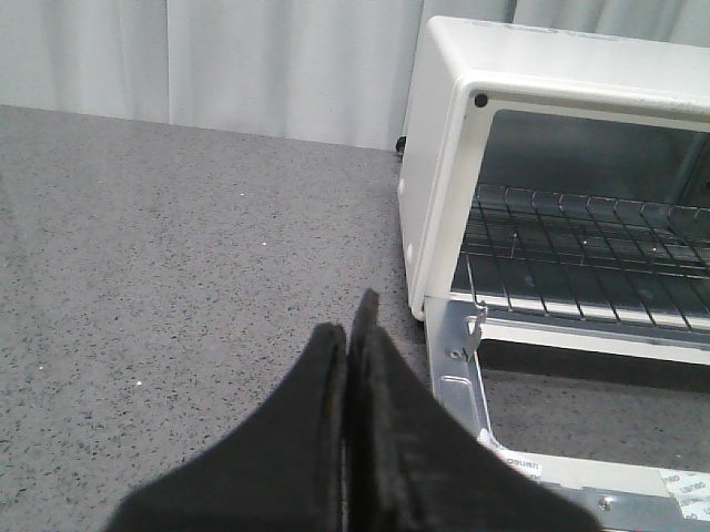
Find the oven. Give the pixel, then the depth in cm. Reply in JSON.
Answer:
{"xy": [555, 166], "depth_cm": 53.1}

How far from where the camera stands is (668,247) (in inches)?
20.81

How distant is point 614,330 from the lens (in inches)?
15.21

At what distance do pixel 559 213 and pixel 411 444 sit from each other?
1.713 ft

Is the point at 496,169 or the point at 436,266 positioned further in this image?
the point at 496,169

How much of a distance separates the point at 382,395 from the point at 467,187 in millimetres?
274

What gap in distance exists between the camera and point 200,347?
38.5cm

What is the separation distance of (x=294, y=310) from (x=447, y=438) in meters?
0.361

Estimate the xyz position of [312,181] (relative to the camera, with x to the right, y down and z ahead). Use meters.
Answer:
(-0.051, -0.070, 0.633)

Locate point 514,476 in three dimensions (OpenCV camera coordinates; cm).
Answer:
(1.9, 2.8, 6.6)

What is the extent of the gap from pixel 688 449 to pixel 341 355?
34.3cm

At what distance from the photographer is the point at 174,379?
0.358m

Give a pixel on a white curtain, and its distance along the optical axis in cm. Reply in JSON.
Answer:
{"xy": [223, 57], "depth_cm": 68.6}

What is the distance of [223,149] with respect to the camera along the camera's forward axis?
685 millimetres

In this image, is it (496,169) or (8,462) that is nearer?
(8,462)

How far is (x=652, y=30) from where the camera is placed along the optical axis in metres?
0.630

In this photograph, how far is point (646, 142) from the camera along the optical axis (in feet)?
1.656

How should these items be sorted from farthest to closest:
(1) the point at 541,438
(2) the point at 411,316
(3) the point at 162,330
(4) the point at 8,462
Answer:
(2) the point at 411,316 → (3) the point at 162,330 → (1) the point at 541,438 → (4) the point at 8,462

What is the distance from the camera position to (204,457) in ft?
0.218
